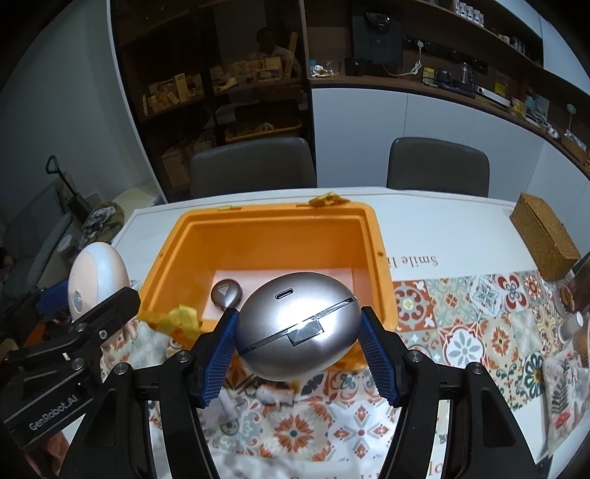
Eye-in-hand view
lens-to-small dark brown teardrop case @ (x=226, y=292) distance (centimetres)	35.3
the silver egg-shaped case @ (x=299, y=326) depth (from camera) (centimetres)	9.5
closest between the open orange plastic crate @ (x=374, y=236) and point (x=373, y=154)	open orange plastic crate @ (x=374, y=236)
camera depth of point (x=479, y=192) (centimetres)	54.2
